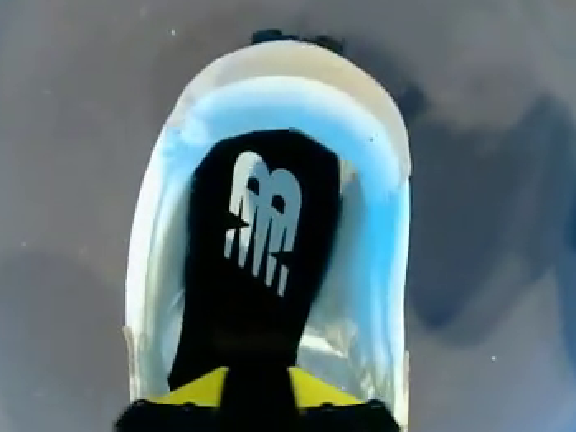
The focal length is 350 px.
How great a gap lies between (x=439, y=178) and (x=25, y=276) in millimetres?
261

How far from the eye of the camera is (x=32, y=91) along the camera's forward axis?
0.153 metres

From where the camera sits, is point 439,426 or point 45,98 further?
point 439,426

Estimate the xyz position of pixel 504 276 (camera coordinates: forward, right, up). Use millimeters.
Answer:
(201, 148, -37)

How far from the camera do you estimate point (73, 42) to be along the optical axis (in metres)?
0.151

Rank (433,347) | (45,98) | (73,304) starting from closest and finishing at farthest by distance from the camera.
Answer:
(45,98) < (73,304) < (433,347)

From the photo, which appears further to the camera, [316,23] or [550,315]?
[550,315]

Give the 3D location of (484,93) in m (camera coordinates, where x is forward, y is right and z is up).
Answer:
(0.175, 0.118, 0.075)

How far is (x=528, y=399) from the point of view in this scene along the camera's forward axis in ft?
0.767

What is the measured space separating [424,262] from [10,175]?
0.257 meters

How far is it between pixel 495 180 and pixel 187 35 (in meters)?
0.194

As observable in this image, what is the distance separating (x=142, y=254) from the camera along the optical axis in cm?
10.0

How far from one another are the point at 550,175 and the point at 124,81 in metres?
0.271

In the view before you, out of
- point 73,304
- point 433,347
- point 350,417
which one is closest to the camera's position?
point 350,417

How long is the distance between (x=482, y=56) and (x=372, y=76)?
0.078 metres

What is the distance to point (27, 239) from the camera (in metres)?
0.171

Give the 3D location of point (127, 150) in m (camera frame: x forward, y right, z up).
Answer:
(0.167, -0.083, 0.036)

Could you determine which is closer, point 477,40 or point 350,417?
point 350,417

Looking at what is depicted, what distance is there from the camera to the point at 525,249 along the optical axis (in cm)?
19.9

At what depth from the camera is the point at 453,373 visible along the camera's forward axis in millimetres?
214

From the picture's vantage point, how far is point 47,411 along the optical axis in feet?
0.650

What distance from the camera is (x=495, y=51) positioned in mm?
171

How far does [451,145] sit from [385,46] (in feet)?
0.215
